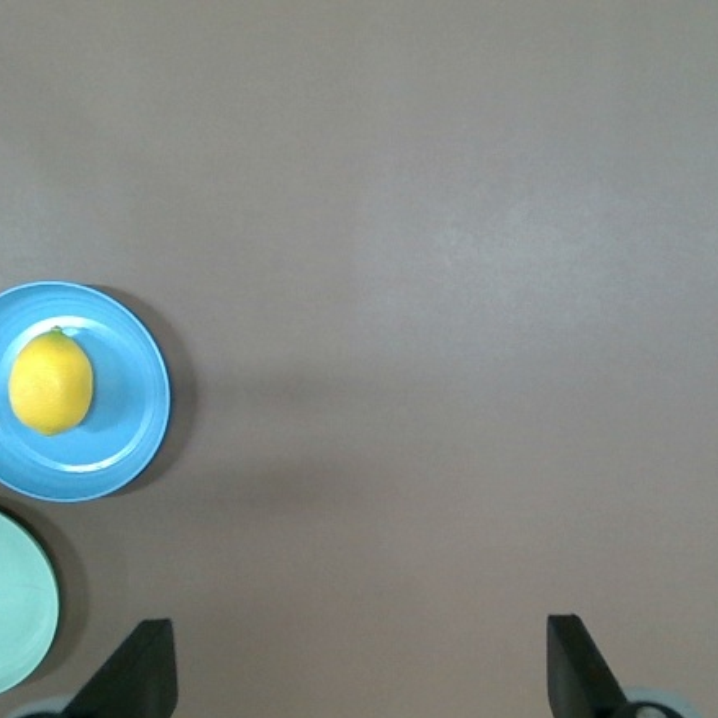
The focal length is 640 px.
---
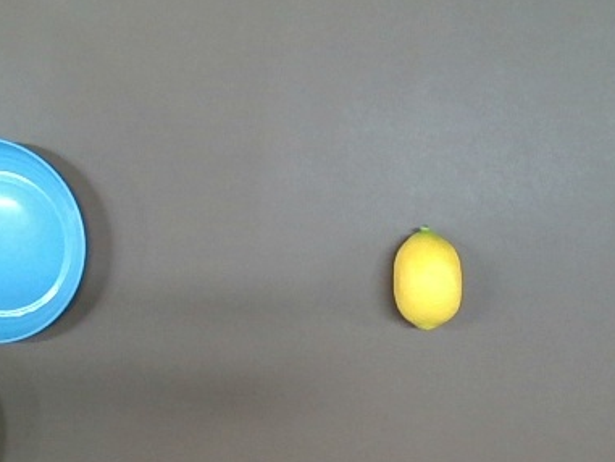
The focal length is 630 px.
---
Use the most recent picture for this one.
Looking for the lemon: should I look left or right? right
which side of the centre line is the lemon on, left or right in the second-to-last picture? left
